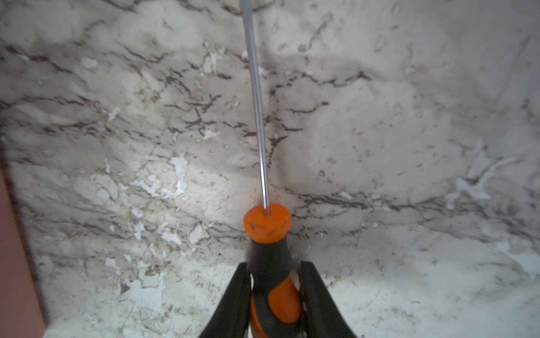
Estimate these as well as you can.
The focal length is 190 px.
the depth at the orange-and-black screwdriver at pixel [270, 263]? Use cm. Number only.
7.8
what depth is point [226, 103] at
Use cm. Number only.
7.3
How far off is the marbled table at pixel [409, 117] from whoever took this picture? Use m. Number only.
0.073
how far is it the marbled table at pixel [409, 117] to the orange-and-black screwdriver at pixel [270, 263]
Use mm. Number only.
77
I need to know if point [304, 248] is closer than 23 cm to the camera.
Yes
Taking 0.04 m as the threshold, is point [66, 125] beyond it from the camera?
Yes
